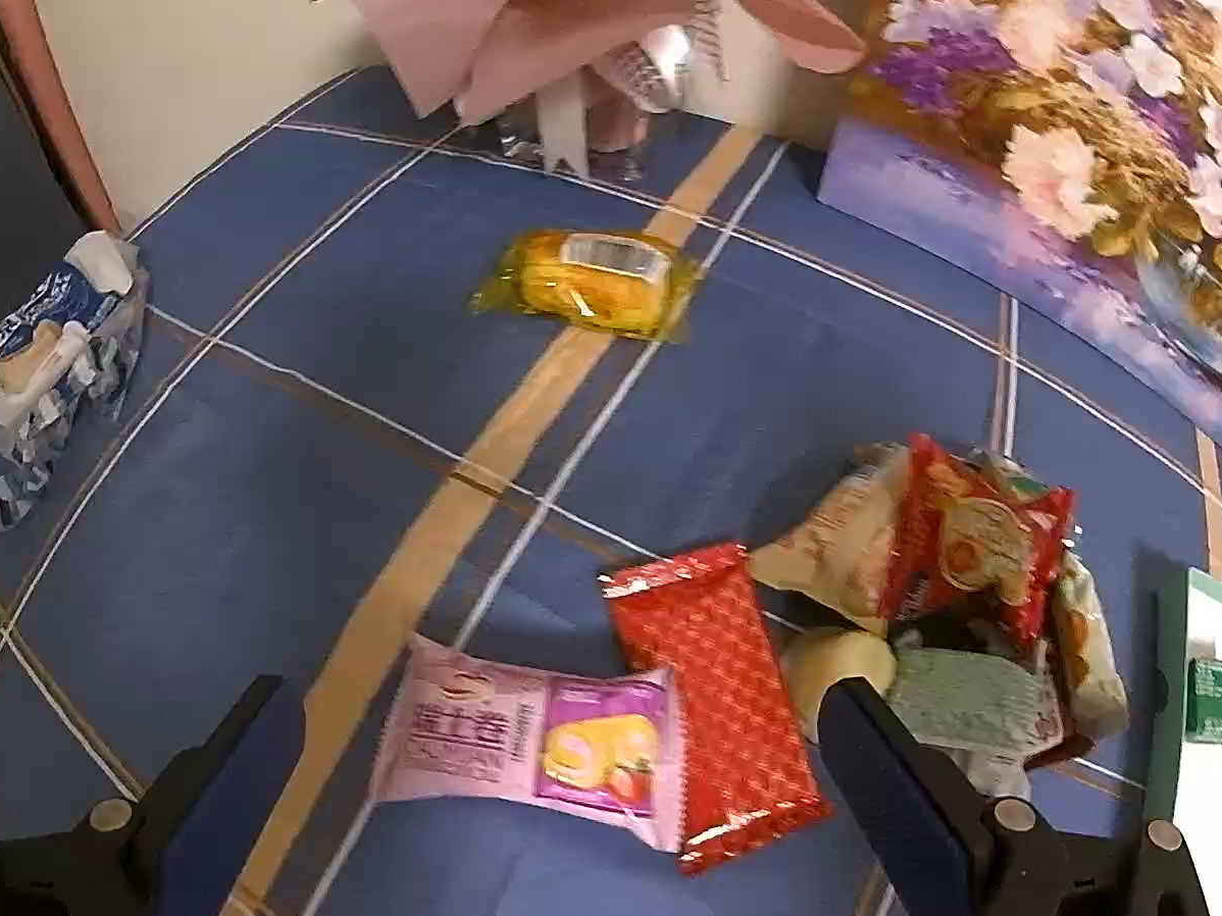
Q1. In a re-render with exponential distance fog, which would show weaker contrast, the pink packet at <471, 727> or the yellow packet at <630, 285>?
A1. the yellow packet

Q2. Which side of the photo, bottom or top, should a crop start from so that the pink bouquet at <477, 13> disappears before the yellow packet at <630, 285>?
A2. top

